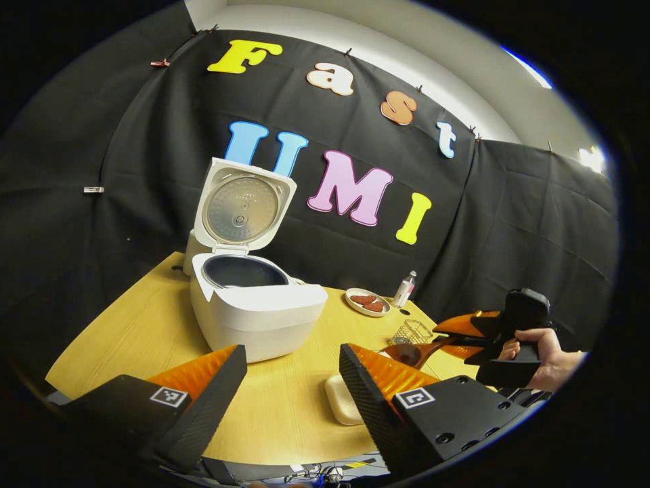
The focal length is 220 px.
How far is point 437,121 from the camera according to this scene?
99.0 centimetres

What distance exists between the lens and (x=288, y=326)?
1.177 feet

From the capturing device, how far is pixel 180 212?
72.4 centimetres

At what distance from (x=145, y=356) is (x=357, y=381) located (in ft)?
1.320

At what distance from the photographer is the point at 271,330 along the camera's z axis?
33.8 centimetres

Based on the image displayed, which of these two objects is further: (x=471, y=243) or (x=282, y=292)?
(x=471, y=243)

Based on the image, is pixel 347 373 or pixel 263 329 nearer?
pixel 347 373

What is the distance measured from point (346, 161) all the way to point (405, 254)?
0.640 meters

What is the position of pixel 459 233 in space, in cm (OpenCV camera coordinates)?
(86.2, -7.8, 118.3)

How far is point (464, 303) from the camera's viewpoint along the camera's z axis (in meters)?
1.036

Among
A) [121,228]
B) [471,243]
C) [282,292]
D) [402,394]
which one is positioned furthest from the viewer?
[471,243]

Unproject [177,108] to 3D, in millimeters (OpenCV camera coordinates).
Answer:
(-573, -652, 562)

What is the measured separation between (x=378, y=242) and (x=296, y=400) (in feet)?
2.930

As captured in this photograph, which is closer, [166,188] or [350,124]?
[166,188]

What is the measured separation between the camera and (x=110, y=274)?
59.2 centimetres

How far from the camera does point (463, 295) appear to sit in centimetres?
106.2

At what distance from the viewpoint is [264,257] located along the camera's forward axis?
90.4 centimetres

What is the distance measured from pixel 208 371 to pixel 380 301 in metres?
0.869

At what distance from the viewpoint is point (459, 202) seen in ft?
3.877

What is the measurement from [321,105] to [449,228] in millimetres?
1055

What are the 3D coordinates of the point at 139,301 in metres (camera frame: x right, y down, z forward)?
(-0.463, 0.169, 0.378)

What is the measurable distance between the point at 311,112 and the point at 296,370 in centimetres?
102.3

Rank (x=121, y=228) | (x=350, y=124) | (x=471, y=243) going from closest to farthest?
(x=121, y=228)
(x=350, y=124)
(x=471, y=243)
